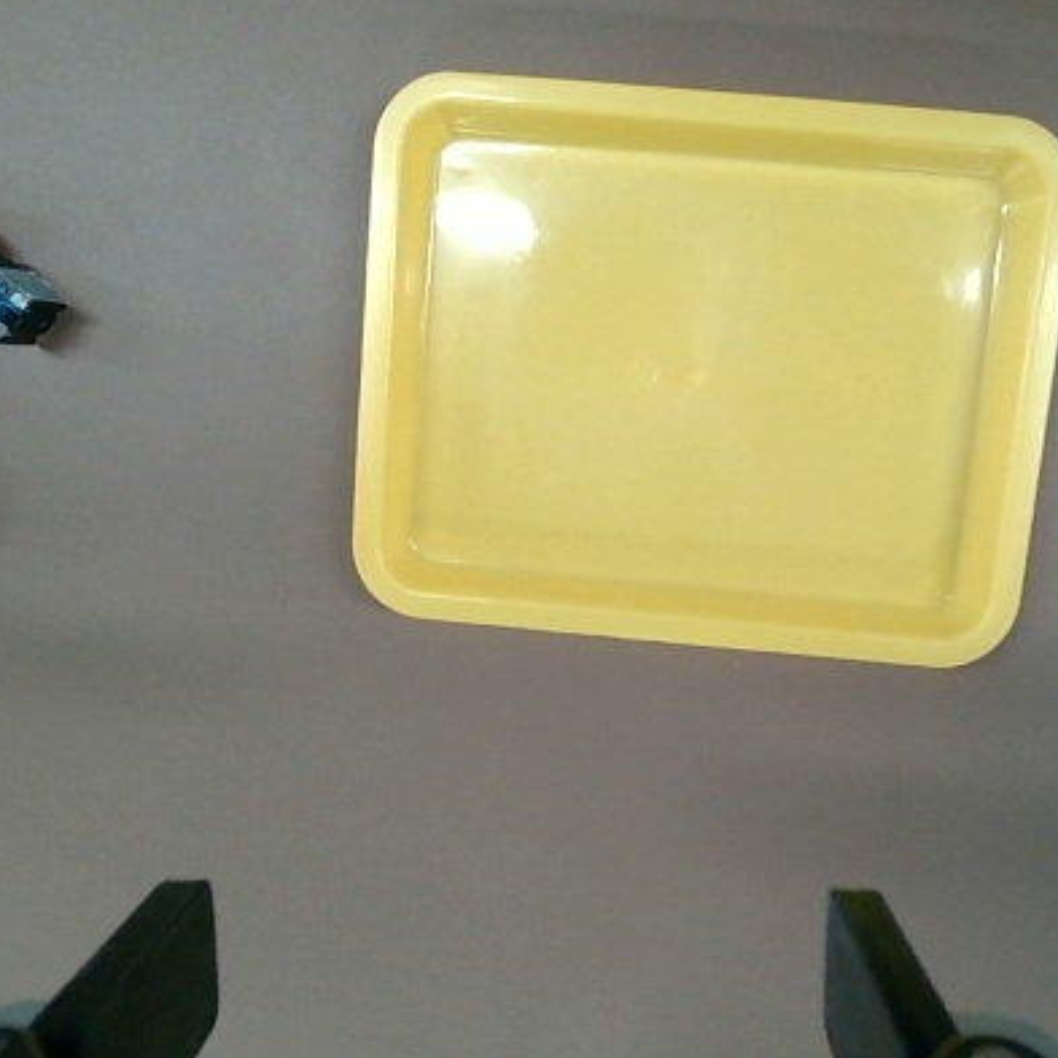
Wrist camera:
Query: the yellow tray broader than 20 cm
a. Yes
b. No
Result: a. Yes
